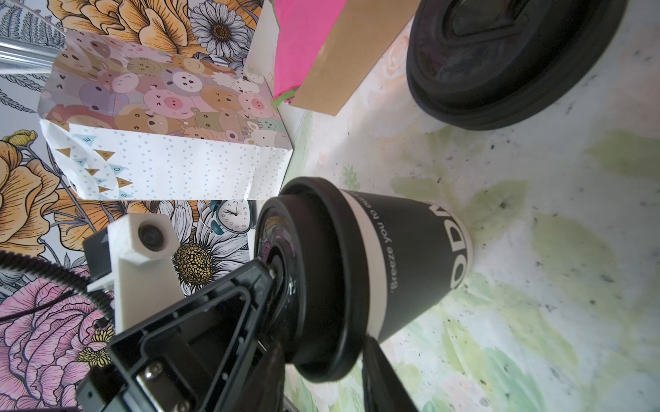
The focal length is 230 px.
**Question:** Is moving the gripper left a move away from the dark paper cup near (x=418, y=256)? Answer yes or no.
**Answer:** yes

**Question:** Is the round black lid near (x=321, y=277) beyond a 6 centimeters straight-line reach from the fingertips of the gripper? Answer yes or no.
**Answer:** no

